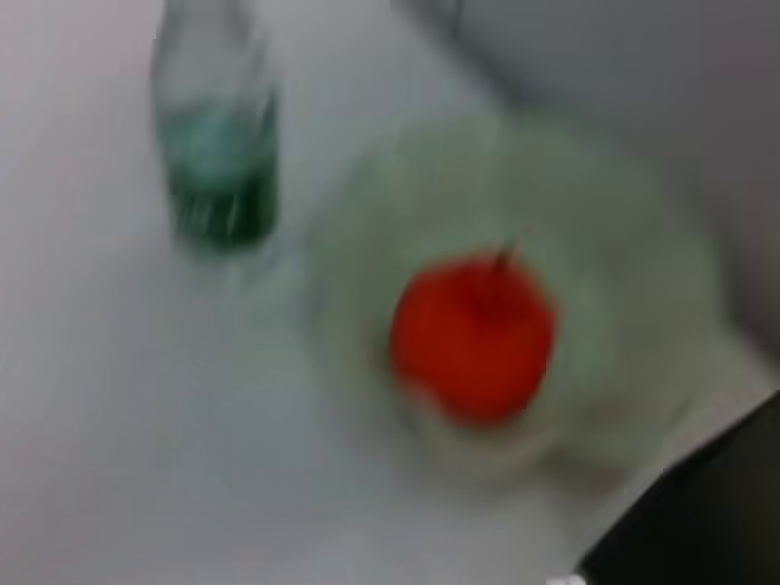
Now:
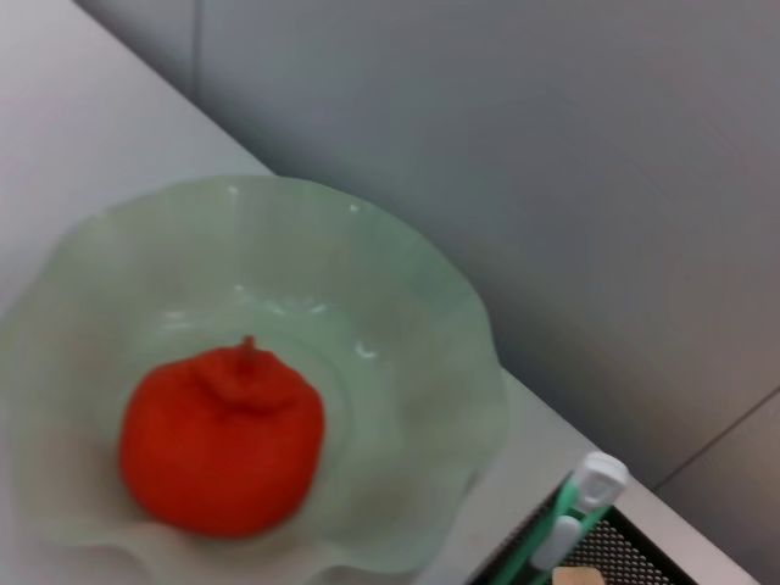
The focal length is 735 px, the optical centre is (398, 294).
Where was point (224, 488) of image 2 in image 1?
[472, 376]
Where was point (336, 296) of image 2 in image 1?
[562, 246]
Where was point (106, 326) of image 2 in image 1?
[379, 248]
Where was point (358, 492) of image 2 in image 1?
[573, 408]
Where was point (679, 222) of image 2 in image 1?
out of view
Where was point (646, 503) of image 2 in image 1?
out of view
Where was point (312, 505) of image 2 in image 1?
[533, 412]
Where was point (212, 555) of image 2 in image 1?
[454, 432]
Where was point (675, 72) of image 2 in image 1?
out of view
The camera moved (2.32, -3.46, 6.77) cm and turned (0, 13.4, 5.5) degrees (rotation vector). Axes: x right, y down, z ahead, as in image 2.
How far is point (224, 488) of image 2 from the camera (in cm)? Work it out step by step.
Same point in image 1: (472, 376)
Lens distortion: small
Corrected for the turn = (472, 376) rotated by (0, -13.4, -5.5) degrees = (307, 377)
Disparity in y = 377 - 488 = -111 px
Pixels from centre = 377 - 294 = 83 px
Depth = (focal length × move down - pixels from centre × move ahead) / disparity = (735 × (-3.46) - 83 × 6.77) / (-111) = (-2543.1 - 561.91) / (-111) = -3105.01 / (-111) = 28.0 cm
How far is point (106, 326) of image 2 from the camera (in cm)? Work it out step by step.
Same point in image 1: (379, 248)
Lens distortion: small
Corrected for the turn = (379, 248) rotated by (0, -13.4, -5.5) degrees = (198, 257)
Disparity in x = 198 - 106 = 92 px
Pixels from centre = 198 - 398 = -200 px
Depth = (focal length × move right - pixels from centre × move ahead) / disparity = (735 × 2.32 - (-200) × 6.77) / 92 = (1705.2 - (-1354)) / 92 = 3059.2 / 92 = 33.3 cm
